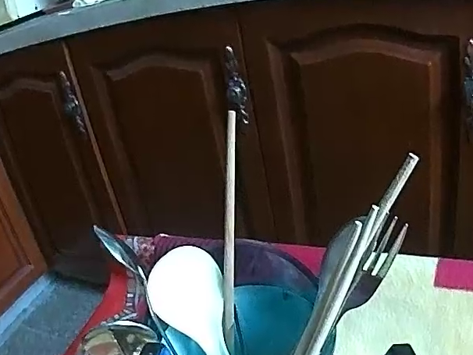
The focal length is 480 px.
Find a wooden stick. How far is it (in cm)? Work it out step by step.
Location: (228, 305)
Endpoints: (228, 349), (230, 110)
Size in pixels = √((230 - 228)² + (349 - 110)²) = 239 px
Real size ≈ 16.2 cm
Distance from the camera = focal length · real size / size in pixels = 480 · 16.2 / 239 = 32.5 cm
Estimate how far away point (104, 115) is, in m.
0.962
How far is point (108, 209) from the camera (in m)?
1.129
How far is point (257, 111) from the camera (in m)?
0.832
